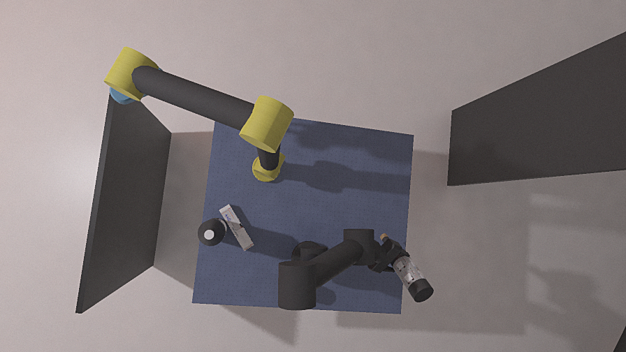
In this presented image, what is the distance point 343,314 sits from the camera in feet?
7.942

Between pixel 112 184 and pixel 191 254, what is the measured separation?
3.273ft

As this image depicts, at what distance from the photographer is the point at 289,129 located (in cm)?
157.7

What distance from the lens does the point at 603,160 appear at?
1.489m

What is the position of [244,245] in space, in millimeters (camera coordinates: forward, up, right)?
(1468, -273, -268)

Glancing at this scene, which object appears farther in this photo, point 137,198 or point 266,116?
point 137,198

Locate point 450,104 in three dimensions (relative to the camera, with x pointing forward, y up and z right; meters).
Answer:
(2.682, 0.514, 0.985)

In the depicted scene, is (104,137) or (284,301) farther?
(104,137)

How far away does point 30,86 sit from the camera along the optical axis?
7.169ft

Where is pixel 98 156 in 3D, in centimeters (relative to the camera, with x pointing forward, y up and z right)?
(222.3, 11.4, -127.8)

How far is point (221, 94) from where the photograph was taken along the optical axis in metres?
0.811

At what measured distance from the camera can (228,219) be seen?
57.63 inches

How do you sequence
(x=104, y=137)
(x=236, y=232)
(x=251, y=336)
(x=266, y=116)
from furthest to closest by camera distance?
(x=251, y=336) > (x=236, y=232) > (x=104, y=137) > (x=266, y=116)

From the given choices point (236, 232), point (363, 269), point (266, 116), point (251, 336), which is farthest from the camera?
point (251, 336)

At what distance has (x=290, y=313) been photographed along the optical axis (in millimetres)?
2360

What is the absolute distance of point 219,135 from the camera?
1.521 m

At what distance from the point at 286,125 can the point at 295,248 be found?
82.1 cm

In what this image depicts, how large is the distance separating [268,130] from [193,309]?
1.851 m

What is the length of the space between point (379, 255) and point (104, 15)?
87.13 inches

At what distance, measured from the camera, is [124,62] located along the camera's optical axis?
2.777 feet

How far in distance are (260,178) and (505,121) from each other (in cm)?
145.3

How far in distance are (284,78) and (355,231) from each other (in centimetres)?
153.3

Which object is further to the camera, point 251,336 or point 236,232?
point 251,336
